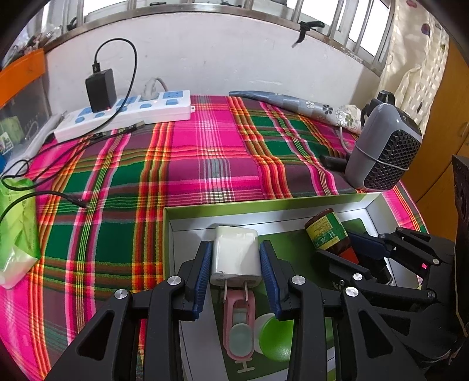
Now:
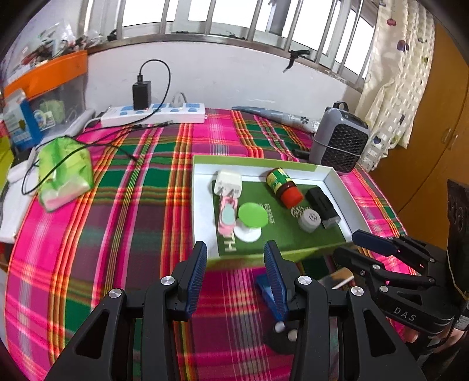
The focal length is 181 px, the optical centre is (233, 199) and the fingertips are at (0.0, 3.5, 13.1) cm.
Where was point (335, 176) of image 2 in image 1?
[382, 203]
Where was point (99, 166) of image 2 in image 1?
[45, 216]
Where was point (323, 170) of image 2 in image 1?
[370, 197]
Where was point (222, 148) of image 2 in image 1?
[219, 166]
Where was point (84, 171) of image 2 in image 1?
[22, 240]
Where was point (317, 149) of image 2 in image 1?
[360, 161]
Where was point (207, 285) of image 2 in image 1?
out of view
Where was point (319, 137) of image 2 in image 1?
[365, 146]
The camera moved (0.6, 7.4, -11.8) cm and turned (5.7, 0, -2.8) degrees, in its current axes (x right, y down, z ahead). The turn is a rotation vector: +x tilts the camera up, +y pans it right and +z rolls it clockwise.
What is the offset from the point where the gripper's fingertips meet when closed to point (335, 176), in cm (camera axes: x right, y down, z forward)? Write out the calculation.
In image 1: (382, 203)
Lens distortion: too large to triangulate
Estimated depth ≈ 28.0 cm
Right of the camera ≈ 17.8 cm
Down from the camera ≈ -4.0 cm
From the fingertips = (right, down, depth) − fingertips = (17.8, -4.0, 28.0) − (0.0, 3.5, 13.1) = (17.8, -7.5, 14.9) cm
Between the fingers? no
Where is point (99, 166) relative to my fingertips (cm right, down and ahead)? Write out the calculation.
In image 1: (45, 216)
Lens distortion: too large to triangulate
Estimated depth ≈ 23.4 cm
Right of the camera ≈ -22.2 cm
Down from the camera ≈ -5.4 cm
From the fingertips = (right, down, depth) − fingertips = (-22.2, -5.4, 23.4) − (0.0, 3.5, 13.1) = (-22.2, -8.9, 10.3) cm
Between the fingers? no
